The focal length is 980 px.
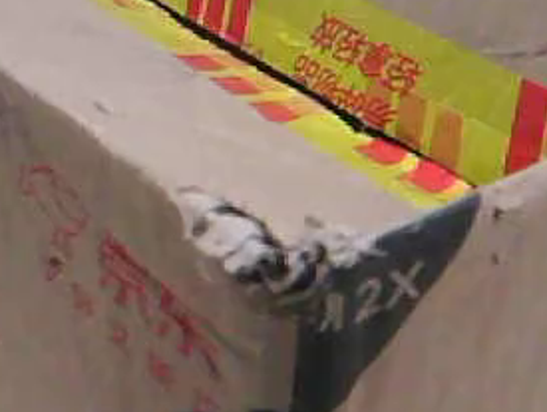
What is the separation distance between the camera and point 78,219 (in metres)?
0.159

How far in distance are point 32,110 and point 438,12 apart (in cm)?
15.9

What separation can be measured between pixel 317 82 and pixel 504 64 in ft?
0.216

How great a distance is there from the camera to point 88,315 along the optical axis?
16.9 cm

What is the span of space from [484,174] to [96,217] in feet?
0.476

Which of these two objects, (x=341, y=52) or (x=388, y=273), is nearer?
(x=388, y=273)

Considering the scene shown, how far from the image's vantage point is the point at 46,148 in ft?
0.525

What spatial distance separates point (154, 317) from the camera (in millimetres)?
146

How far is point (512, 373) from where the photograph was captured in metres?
0.161

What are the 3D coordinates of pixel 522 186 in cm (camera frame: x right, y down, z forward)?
(3.4, -0.3, 14.0)

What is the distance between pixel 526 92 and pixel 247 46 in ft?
0.363

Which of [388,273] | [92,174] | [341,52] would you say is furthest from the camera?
[341,52]

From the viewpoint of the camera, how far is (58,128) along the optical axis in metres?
0.153

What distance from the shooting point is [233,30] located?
1.144 feet

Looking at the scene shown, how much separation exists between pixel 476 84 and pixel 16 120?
0.149 meters

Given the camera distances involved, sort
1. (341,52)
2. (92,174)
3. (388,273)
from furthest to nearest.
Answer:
(341,52)
(92,174)
(388,273)

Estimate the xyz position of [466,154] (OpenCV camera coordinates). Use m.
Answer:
(0.053, -0.014, 0.275)

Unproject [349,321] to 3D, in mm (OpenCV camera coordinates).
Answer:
(9, 14, 121)

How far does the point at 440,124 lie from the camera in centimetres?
28.1

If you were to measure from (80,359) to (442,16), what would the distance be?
158 millimetres

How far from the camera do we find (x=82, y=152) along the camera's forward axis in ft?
0.488
